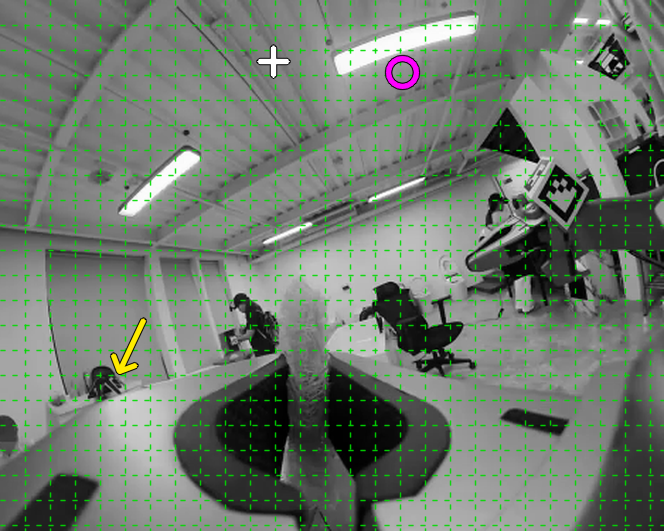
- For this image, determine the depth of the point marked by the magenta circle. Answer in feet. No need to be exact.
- Approx. 5 ft
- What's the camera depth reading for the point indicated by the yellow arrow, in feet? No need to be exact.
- Approx. 6 ft
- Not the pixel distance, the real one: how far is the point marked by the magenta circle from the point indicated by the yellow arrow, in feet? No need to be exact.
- Approx. 16 ft
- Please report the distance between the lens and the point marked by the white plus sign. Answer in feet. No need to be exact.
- Approx. 4 ft
